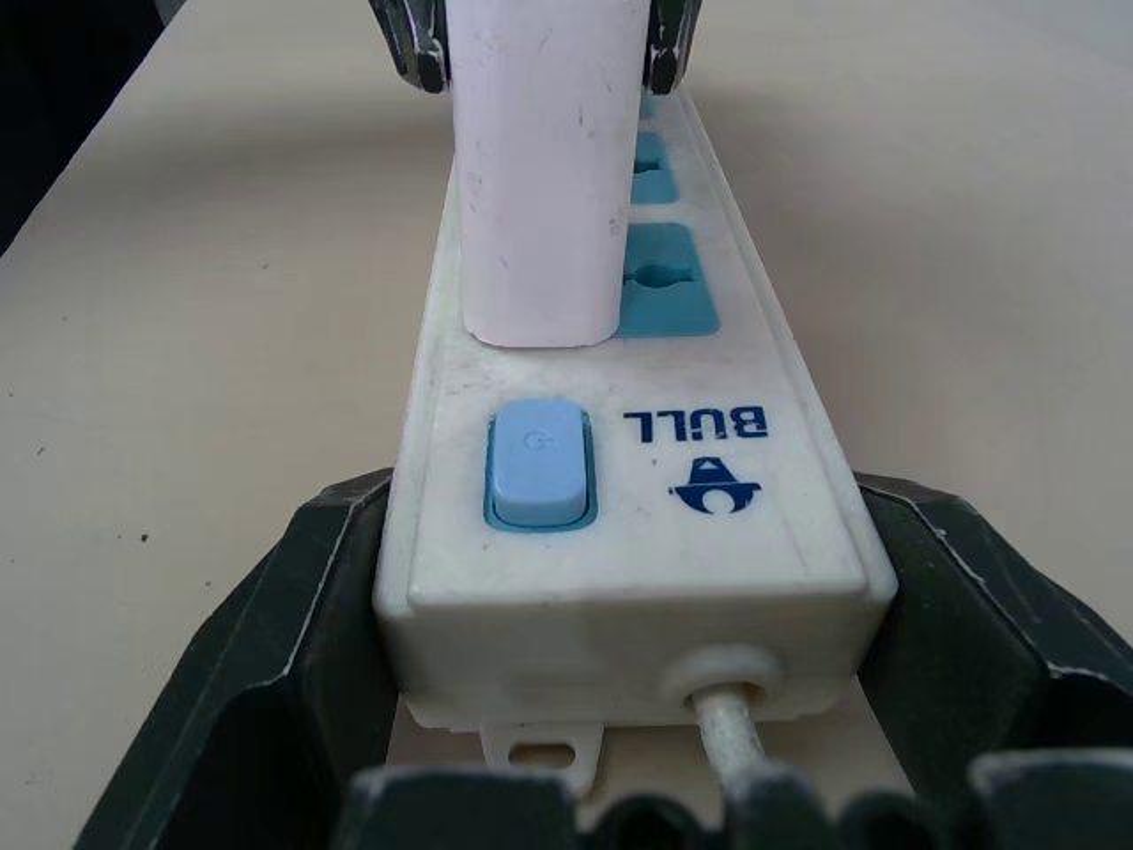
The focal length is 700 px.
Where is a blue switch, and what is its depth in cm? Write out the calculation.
Position in the image: (537, 466)
Opposite edges: (487, 464), (592, 464)
Size in pixels = 592 − 487 = 105 px
Real size ≈ 1.2 cm
Depth = focal length × real size / size in pixels = 700 × 1.2 / 105 = 8.0 cm
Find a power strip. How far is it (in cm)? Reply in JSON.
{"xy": [620, 445], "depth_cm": 8.4}
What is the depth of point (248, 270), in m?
0.178
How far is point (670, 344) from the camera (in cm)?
9.7
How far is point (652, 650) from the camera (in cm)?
7.5
